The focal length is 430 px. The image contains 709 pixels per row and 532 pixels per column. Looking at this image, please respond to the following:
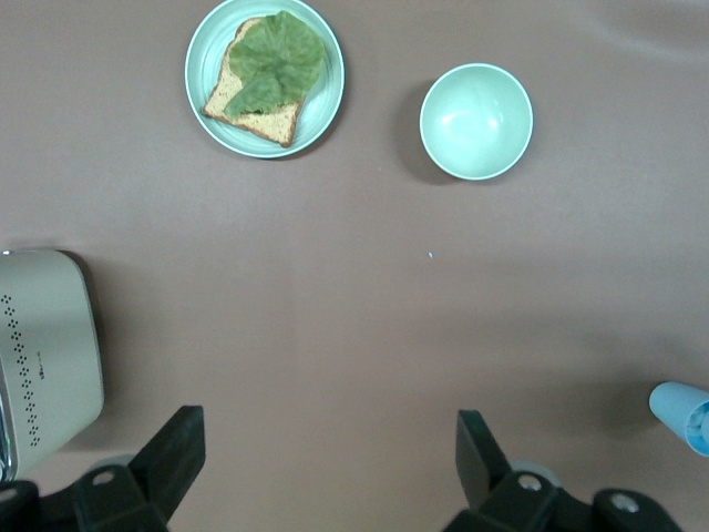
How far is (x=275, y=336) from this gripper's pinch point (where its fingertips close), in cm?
44.3

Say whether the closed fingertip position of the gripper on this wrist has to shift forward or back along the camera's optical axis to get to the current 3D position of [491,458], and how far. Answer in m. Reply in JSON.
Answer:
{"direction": "back", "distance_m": 0.046}

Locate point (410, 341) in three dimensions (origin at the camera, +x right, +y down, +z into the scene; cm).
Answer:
(7.3, 9.8, 59.5)

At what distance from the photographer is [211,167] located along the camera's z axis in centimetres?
56.7

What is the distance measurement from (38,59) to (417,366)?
0.641 meters

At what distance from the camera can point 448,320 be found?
591 millimetres

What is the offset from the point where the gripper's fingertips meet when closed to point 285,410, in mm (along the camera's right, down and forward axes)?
(-93, 136, 443)

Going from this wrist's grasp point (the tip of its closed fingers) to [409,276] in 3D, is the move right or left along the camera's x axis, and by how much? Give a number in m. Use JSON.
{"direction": "right", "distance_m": 0.080}

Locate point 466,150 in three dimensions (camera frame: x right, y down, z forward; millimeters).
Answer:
(140, -155, 550)

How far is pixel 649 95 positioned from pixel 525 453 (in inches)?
20.24

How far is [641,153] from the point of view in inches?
22.17

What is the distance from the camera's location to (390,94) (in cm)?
55.4

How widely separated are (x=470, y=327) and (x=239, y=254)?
0.330 m

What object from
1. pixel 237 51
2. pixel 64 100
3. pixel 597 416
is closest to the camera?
pixel 237 51

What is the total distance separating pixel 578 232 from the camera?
57.6 cm

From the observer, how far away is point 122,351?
0.597 meters

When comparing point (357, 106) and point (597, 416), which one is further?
point (597, 416)

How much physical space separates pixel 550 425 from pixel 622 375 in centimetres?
12.3

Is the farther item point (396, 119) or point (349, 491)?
point (349, 491)

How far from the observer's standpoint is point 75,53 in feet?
1.800

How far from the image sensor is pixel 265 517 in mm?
628

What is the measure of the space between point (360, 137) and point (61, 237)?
0.426 meters

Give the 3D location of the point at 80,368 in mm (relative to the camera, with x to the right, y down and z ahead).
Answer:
(-351, 124, 538)

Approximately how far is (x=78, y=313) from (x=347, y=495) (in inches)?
17.55

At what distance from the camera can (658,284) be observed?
584mm

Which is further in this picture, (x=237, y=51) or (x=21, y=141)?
(x=21, y=141)

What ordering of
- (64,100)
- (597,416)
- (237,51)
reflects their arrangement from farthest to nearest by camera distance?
(597,416), (64,100), (237,51)
